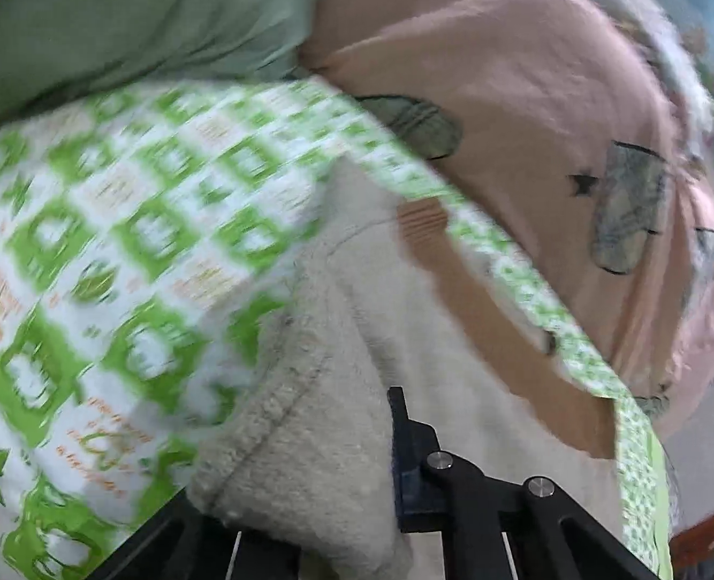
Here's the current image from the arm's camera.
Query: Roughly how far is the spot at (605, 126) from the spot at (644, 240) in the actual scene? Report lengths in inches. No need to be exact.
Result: 7 inches
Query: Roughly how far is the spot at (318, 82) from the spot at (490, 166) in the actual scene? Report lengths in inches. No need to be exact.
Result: 9 inches
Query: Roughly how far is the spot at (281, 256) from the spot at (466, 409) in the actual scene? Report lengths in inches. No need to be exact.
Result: 6 inches
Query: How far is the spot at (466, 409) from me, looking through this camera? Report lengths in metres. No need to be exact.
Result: 0.17 metres
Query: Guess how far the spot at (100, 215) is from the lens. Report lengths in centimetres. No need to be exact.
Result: 13 centimetres
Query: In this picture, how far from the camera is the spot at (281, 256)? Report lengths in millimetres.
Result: 194 millimetres
